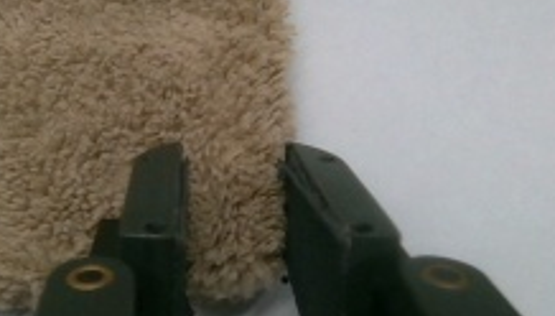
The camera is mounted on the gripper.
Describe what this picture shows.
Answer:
Two dark gripper fingers are positioned over the edge of a fluffy tan piece of material lying on a pale surface.
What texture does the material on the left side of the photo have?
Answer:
Fluffy, with a short tufted pile
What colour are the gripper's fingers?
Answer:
Dark grey or black
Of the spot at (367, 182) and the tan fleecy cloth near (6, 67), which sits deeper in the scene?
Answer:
the spot at (367, 182)
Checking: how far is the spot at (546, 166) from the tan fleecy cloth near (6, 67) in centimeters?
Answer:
11.8 centimeters
